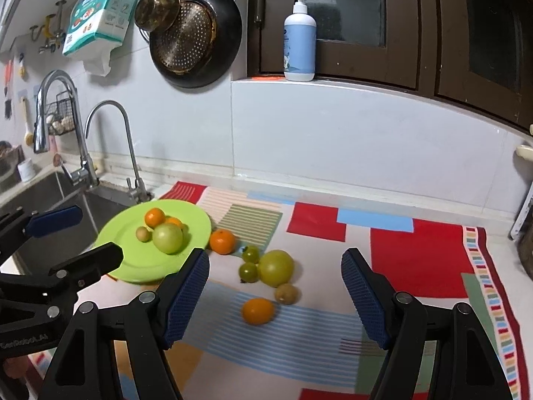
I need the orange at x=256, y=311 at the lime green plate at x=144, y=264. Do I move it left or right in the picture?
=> left
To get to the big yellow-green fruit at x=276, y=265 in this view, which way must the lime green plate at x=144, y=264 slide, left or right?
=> right
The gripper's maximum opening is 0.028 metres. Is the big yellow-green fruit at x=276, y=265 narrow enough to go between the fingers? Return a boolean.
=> False
